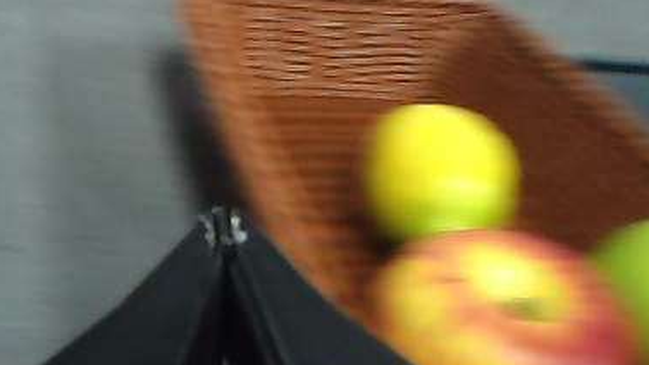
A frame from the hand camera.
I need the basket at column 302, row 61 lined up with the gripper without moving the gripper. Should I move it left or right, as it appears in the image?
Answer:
Left.
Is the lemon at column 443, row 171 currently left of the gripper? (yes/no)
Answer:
No.
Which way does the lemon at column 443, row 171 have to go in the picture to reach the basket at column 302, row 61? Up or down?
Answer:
Up.
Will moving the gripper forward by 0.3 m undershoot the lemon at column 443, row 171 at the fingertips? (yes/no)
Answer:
No.
